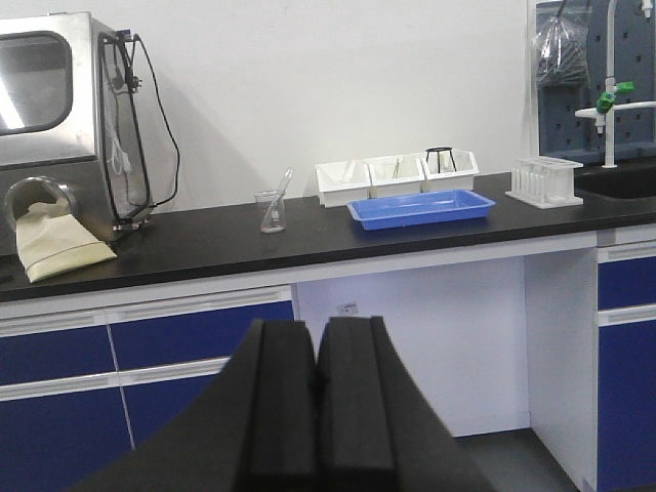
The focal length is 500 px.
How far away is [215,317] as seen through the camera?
42.65 inches

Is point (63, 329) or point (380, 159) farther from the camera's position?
point (380, 159)

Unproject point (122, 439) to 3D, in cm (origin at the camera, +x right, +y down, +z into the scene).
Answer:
(-42.1, 46.3, 113.1)

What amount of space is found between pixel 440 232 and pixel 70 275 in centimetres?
79.1

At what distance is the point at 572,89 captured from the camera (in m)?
1.69

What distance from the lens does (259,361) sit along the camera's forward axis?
0.317 ft

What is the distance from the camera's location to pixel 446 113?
1.72 meters

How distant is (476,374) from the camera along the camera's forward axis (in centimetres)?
152.5

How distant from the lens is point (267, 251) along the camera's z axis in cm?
109.9

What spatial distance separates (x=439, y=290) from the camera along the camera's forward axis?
4.822 feet

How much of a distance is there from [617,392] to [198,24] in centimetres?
154.2

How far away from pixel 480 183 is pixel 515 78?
0.40m

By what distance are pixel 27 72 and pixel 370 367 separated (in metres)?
1.39

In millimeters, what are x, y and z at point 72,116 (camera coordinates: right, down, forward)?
(-556, -257, 1180)

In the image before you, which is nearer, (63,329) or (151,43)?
(63,329)

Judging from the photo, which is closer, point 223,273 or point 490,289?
point 223,273

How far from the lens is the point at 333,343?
100mm

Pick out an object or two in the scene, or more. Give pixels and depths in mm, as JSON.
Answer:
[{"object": "steel cabinet", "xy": [60, 104], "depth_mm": 1218}]
